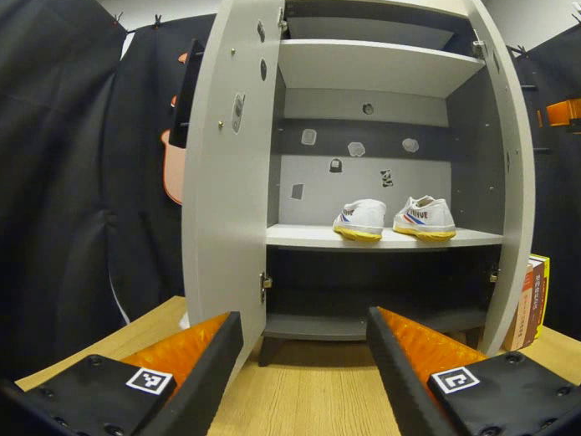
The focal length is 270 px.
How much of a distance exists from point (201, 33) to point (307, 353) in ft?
4.493

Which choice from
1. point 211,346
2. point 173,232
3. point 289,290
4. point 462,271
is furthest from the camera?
point 173,232

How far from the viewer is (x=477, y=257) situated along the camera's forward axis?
47.9 cm

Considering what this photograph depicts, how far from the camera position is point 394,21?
0.459m

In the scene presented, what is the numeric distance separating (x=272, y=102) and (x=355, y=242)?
311 millimetres

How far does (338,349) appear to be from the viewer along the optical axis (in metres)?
0.543

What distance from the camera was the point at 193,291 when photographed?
0.213 metres

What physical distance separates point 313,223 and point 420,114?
1.474 ft

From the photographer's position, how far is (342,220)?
0.455m

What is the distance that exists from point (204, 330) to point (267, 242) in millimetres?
334

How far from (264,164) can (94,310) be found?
0.934 metres

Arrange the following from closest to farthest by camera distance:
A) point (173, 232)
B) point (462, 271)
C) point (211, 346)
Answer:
point (211, 346)
point (462, 271)
point (173, 232)

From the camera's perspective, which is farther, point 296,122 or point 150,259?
point 150,259

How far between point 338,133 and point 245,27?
44.7cm

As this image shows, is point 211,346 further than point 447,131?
No

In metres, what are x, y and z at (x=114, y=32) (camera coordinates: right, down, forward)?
(-0.870, -0.958, 0.751)

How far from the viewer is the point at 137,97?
0.881 meters

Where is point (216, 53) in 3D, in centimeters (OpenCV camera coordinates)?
(-7.1, -16.9, 19.6)

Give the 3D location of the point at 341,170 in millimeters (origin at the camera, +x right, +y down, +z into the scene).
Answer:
(132, -139, 670)

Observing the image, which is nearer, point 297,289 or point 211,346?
point 211,346

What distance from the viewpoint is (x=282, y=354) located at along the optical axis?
523 millimetres

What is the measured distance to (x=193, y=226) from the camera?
0.677 feet

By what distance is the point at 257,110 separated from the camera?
1.153ft
